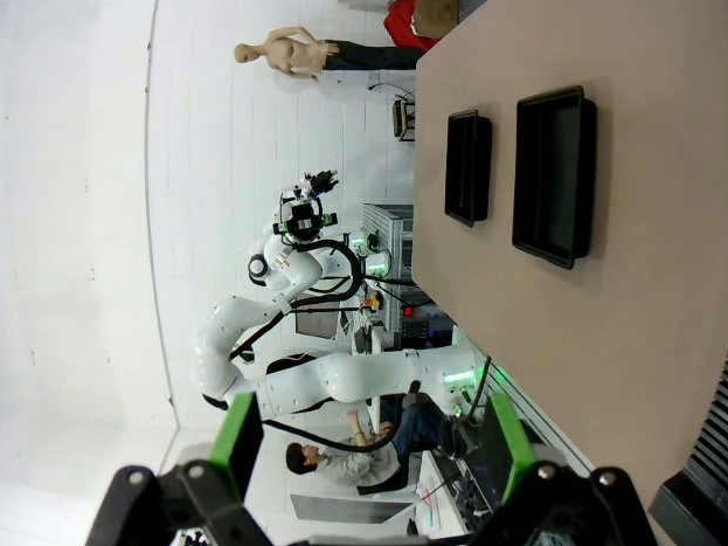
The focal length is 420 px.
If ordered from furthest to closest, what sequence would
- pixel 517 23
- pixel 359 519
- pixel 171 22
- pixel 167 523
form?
1. pixel 171 22
2. pixel 359 519
3. pixel 517 23
4. pixel 167 523

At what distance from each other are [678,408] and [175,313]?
393.0 centimetres

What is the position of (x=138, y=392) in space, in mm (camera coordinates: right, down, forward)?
(-2307, 1205, 3714)

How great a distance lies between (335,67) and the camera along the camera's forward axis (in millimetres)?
3057

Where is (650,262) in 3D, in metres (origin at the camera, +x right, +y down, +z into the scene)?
(0.257, -0.011, 0.313)

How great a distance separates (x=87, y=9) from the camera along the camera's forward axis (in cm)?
280.3

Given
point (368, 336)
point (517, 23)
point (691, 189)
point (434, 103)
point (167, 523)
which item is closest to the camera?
point (167, 523)

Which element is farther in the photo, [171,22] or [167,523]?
[171,22]

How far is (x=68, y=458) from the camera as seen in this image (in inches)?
118.30

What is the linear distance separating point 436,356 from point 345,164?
9.321ft

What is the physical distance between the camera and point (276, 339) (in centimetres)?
354.4

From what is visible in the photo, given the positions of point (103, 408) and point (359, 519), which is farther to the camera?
point (103, 408)

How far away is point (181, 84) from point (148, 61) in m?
0.428

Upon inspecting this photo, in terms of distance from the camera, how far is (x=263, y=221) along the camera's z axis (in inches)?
141.23

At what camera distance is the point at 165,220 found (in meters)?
3.429

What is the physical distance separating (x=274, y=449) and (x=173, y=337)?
1431 millimetres

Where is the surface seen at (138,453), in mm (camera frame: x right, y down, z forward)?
(-2165, 1710, 3329)

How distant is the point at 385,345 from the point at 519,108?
6.325ft

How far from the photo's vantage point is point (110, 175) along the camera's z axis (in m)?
3.239

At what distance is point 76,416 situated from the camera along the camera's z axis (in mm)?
3637

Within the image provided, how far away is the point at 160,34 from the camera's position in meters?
3.031

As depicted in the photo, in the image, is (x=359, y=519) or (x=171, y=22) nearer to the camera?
(x=359, y=519)

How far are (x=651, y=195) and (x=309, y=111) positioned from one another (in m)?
3.495
